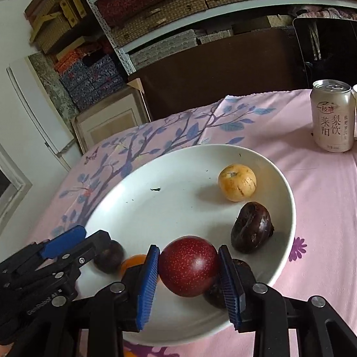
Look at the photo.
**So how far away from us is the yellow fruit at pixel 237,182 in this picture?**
Relative to the camera, the yellow fruit at pixel 237,182 sits at a depth of 0.195 metres.

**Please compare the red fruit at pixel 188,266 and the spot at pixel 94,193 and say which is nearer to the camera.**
Of the red fruit at pixel 188,266 and the spot at pixel 94,193, the lower depth value goes to the red fruit at pixel 188,266.

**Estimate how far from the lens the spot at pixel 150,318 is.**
The photo places the spot at pixel 150,318 at a depth of 0.146 metres.

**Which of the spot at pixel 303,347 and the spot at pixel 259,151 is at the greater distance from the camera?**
Of the pair the spot at pixel 303,347 and the spot at pixel 259,151, the one farther out is the spot at pixel 259,151.

